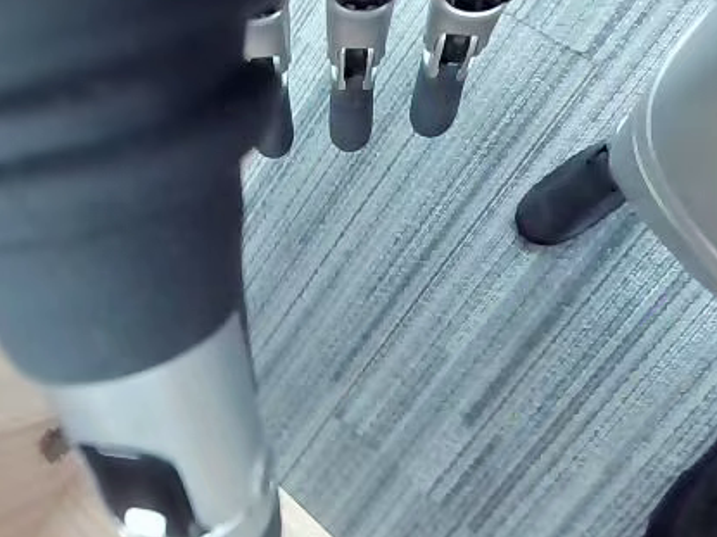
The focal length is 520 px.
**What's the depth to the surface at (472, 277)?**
The depth is 604mm.

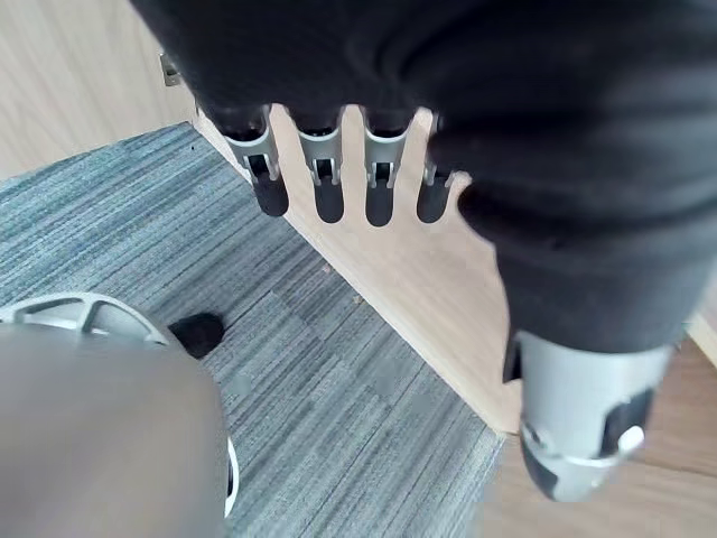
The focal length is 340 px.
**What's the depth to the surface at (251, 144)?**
The depth is 121mm.

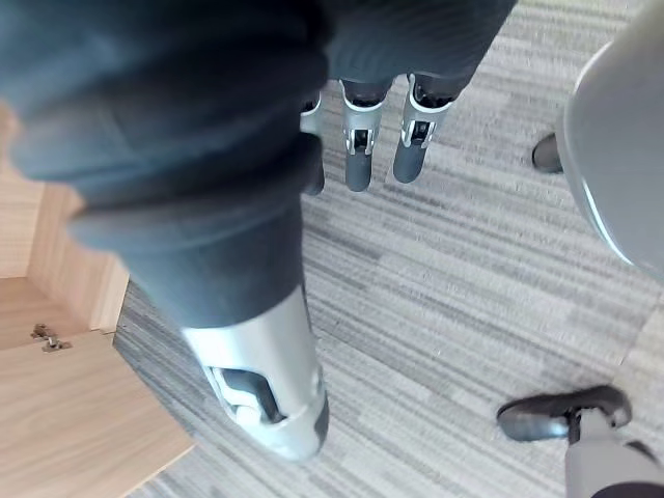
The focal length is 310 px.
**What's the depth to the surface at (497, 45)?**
The depth is 522mm.

